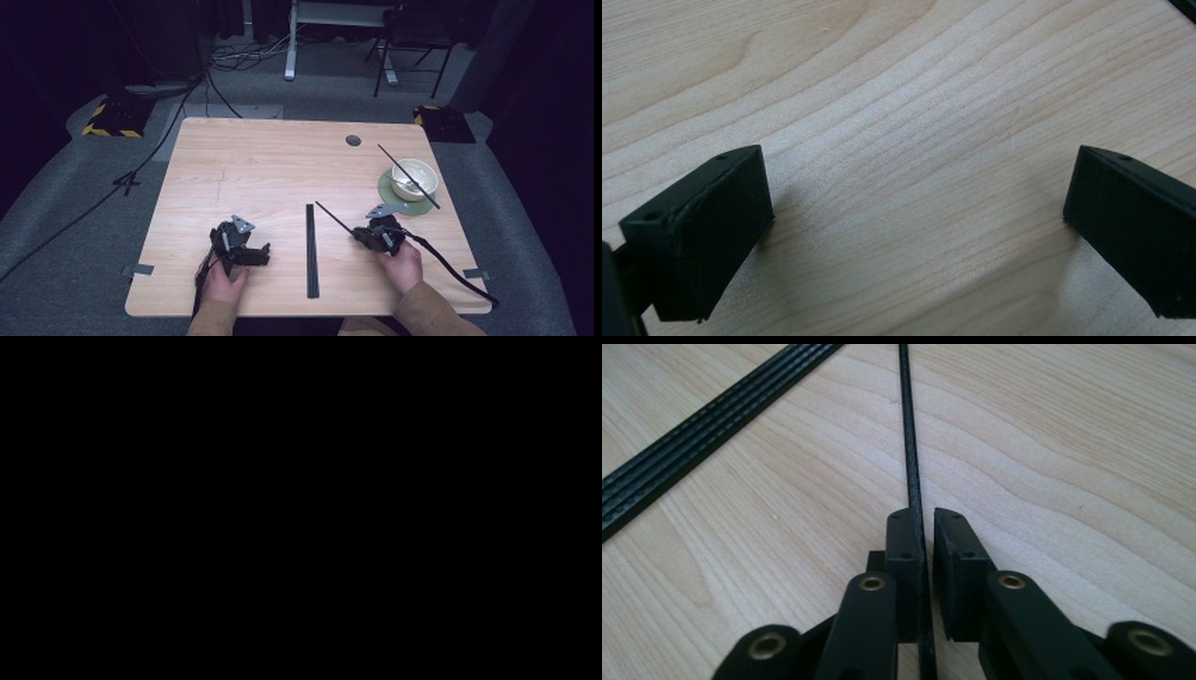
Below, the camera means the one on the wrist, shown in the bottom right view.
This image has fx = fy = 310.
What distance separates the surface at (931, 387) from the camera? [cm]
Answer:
14.3
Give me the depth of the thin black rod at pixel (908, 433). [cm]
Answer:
13.3
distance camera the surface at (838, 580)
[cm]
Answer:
11.0
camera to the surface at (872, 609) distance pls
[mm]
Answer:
61
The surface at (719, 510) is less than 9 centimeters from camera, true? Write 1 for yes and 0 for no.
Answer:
0
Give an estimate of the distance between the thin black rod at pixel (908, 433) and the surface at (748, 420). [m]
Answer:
0.075
